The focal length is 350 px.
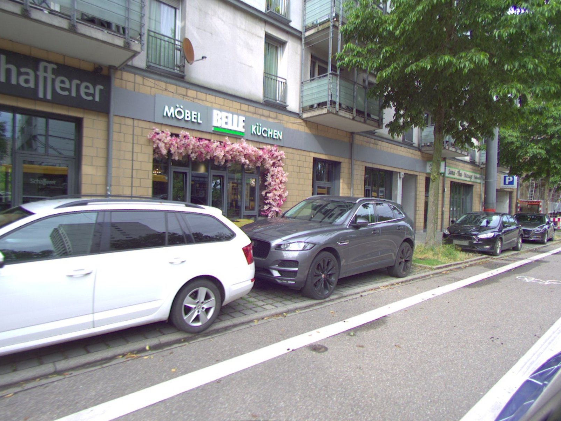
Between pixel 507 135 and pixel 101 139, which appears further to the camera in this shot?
pixel 507 135

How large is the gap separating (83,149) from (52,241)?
395 cm

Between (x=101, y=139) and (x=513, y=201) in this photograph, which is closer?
(x=101, y=139)

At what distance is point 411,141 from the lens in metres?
18.0

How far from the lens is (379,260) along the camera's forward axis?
6.92 m

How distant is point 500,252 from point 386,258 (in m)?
7.50

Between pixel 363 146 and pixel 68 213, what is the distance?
1313cm

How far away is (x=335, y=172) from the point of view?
14339mm

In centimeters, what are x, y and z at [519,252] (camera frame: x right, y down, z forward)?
(892, 150, 1364)

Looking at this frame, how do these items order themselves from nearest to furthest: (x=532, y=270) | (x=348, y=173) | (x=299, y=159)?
(x=532, y=270), (x=299, y=159), (x=348, y=173)

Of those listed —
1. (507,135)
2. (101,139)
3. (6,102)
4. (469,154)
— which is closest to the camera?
(6,102)

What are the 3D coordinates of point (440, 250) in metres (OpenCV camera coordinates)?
(4.73, 1.14, 10.66)

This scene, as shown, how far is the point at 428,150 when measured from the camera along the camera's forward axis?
1890cm

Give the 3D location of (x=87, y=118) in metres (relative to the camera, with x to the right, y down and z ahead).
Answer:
(-4.29, -1.95, 7.44)

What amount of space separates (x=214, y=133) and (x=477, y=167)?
69.2 feet

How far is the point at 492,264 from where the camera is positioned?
1042 centimetres

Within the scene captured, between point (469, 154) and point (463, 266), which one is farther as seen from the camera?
point (469, 154)

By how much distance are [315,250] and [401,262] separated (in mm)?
3136

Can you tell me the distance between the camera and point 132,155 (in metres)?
8.18

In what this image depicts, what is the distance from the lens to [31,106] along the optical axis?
22.0ft

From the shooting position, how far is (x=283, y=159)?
11.7m

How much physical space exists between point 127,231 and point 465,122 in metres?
11.3

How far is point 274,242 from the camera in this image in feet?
17.9
